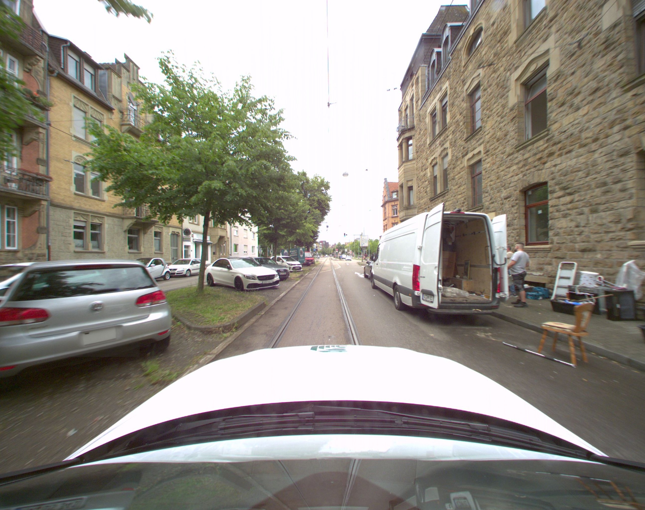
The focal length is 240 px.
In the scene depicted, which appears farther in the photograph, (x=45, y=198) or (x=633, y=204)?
(x=45, y=198)

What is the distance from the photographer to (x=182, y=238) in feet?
81.7

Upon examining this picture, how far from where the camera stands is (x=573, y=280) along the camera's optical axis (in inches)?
248

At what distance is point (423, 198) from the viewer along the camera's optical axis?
17.2 meters

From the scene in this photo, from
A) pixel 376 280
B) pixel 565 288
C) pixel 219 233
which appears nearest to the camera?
pixel 565 288

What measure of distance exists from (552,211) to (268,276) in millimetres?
9995

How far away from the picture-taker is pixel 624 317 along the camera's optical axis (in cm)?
495

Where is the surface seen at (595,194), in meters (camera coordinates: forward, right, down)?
(5.96, 6.63, -1.44)

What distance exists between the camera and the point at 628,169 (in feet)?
17.4

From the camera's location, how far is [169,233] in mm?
22919

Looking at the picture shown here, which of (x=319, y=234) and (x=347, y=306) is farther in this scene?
(x=319, y=234)

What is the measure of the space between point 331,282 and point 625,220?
10.6 meters

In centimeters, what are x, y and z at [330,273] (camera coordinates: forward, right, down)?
(2061, 27, 166)

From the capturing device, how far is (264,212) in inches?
309

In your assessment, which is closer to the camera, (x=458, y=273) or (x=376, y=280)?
(x=458, y=273)

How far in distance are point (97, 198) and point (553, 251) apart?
23610 millimetres

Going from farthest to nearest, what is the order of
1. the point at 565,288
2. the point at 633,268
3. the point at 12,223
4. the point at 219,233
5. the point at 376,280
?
the point at 219,233
the point at 12,223
the point at 376,280
the point at 565,288
the point at 633,268

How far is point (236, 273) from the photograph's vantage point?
10424 millimetres

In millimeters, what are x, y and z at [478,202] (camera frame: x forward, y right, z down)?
(12012, 7529, -2489)

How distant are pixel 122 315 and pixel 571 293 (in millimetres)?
9120

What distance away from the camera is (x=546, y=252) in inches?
288

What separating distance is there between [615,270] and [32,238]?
2253 cm

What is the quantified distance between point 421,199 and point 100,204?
22.0m
